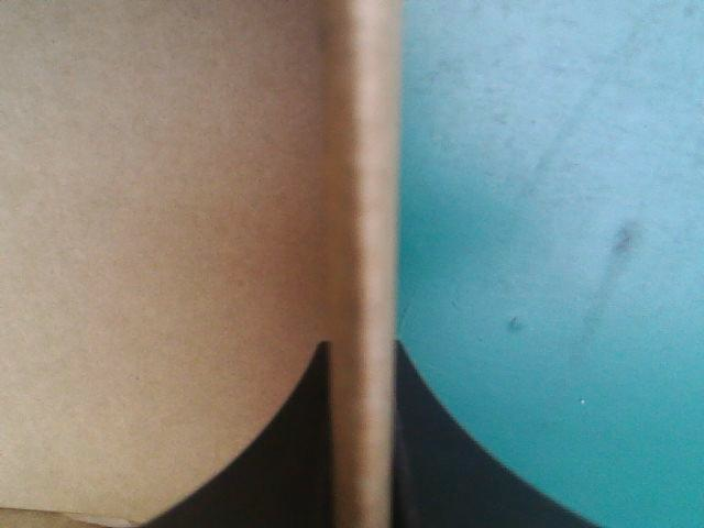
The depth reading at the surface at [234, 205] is 0.144 metres.
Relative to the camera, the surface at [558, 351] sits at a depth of 0.163 metres.
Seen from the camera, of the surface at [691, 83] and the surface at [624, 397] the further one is the surface at [624, 397].
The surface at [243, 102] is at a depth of 0.136 metres.
